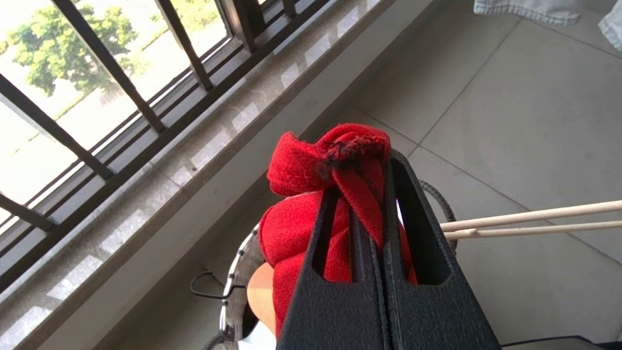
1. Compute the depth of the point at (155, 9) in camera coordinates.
It's roughly 70.0 centimetres from the lens.
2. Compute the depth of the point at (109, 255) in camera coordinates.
It's roughly 75.7 centimetres from the lens.
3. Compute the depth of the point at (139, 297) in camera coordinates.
It's roughly 88.1 centimetres from the lens.
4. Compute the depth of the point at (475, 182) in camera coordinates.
It's roughly 103.4 centimetres from the lens.
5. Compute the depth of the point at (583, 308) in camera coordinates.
It's roughly 85.0 centimetres from the lens.
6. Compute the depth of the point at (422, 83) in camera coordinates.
It's roughly 118.6 centimetres from the lens.
